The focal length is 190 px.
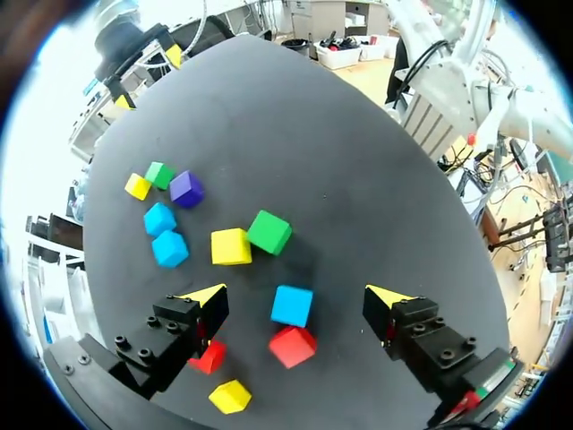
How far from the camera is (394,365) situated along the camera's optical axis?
0.138 metres

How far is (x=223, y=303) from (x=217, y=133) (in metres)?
0.245

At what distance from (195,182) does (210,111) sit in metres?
0.156

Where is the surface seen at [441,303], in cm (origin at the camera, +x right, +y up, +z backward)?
(16.8, -9.6, -15.1)

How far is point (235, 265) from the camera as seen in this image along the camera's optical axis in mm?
190

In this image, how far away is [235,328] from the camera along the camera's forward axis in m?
0.170

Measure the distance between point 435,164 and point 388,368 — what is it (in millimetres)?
262

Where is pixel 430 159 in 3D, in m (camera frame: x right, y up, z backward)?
(0.185, 0.081, -0.201)

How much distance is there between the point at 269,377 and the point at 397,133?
345mm

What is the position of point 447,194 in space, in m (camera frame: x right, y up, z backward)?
(0.197, 0.031, -0.185)

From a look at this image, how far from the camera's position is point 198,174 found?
22.9cm

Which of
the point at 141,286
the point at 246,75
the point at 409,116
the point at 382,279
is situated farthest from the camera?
the point at 409,116

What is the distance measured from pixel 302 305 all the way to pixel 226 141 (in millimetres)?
230

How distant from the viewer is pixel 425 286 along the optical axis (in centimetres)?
16.0

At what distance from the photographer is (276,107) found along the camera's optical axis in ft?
0.816

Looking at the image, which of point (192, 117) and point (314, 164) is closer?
point (314, 164)

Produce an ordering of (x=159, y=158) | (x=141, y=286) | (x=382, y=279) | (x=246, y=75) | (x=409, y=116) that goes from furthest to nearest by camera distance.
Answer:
(x=409, y=116), (x=246, y=75), (x=159, y=158), (x=141, y=286), (x=382, y=279)

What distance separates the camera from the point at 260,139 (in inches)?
9.17

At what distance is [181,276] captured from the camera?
0.192m

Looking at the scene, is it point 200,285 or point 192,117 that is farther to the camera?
point 192,117

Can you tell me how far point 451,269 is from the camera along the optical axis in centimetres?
16.0

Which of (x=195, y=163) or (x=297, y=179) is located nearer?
(x=297, y=179)

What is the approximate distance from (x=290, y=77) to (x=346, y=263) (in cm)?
32.0
